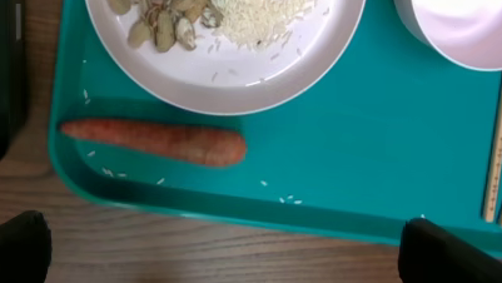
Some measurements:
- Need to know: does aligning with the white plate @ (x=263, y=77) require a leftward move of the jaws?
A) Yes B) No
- B
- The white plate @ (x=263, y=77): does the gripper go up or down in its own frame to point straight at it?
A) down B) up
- A
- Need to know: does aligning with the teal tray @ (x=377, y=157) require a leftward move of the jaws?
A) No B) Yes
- A
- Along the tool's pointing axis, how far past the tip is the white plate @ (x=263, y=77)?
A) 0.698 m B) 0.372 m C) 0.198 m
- C
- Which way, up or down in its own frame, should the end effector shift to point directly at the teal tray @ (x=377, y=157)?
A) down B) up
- A
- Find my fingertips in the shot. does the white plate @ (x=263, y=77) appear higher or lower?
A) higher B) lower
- A
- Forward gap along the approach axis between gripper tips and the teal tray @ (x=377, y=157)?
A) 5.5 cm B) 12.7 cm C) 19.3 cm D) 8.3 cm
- C
